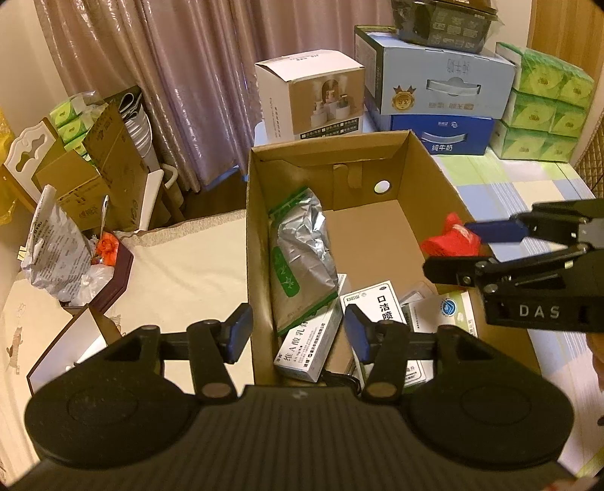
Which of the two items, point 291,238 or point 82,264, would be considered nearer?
point 291,238

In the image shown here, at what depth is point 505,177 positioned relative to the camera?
1.476ft

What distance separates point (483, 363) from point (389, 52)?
435 mm

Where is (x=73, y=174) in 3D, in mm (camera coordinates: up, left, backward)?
(212, 721, -658)

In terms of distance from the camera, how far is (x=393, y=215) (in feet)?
1.353

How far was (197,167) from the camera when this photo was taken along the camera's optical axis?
1553mm

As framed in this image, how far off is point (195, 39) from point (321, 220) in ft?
4.212

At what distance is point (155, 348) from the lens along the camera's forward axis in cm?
7.7

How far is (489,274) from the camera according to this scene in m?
0.124

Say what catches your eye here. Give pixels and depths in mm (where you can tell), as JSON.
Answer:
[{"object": "crumpled bag", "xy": [57, 253]}, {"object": "checked cloth", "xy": [529, 181], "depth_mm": 439}, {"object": "red packet", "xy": [449, 242], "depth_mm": 170}, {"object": "open cardboard box", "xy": [249, 227], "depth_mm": 263}, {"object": "white product box", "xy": [313, 98], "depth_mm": 370}, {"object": "silver-green pouch", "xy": [306, 257], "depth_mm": 308}]

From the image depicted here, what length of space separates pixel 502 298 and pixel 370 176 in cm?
30.5

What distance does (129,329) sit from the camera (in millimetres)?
633

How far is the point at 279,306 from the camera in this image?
0.998 feet

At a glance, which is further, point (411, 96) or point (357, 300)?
point (411, 96)

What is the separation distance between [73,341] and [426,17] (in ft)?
3.387

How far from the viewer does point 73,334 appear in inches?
20.87

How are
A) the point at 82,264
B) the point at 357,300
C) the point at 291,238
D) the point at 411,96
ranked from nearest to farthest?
the point at 357,300, the point at 291,238, the point at 411,96, the point at 82,264

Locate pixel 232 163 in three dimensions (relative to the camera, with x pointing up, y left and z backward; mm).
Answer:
(482, 421, -1666)
